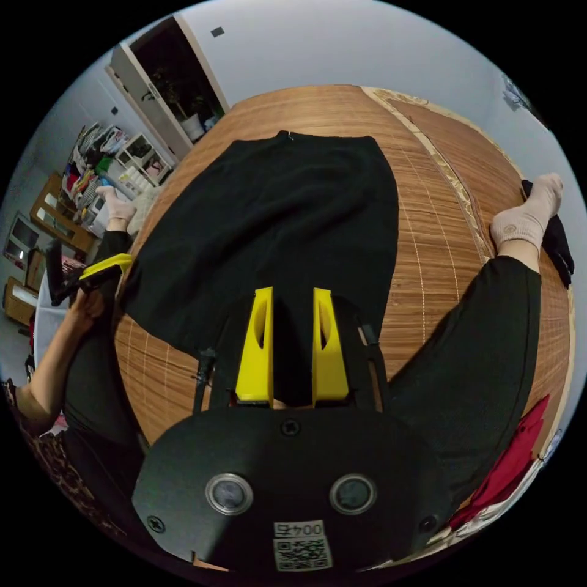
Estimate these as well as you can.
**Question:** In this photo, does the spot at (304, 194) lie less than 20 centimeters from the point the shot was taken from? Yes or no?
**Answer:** No.

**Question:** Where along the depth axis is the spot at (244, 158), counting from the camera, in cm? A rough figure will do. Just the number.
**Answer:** 44

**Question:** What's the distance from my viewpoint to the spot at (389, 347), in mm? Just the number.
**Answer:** 260

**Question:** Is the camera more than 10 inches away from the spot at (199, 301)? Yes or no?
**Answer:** Yes.

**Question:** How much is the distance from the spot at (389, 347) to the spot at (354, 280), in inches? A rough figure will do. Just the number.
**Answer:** 5

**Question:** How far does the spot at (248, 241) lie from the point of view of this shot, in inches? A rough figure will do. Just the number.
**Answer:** 14

